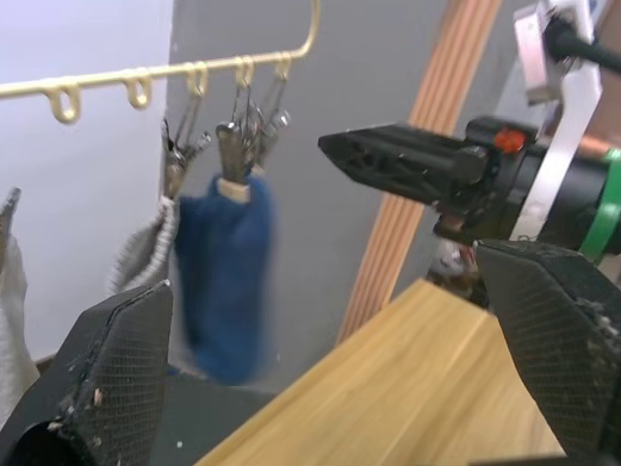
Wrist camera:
### Find the depth of the spot at (578, 247).
The camera is 20 centimeters from the spot at (578, 247).

### Find the depth of the spot at (351, 428).
The camera is 40 centimeters from the spot at (351, 428).

### Find the depth of the spot at (447, 441).
The camera is 41 centimeters from the spot at (447, 441).

